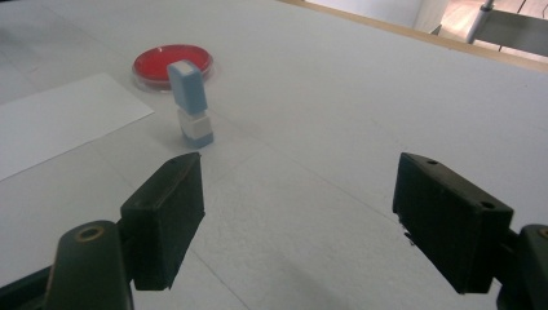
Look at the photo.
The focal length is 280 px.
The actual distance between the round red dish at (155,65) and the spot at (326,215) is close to 0.23 metres.
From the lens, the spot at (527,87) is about 0.29 metres away.
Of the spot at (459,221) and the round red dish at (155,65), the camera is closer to the spot at (459,221).
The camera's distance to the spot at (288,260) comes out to 0.15 metres.
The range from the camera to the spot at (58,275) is 0.05 metres.
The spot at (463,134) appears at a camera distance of 0.23 metres.
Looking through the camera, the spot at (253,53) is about 0.34 metres away.
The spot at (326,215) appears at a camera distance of 0.17 metres.
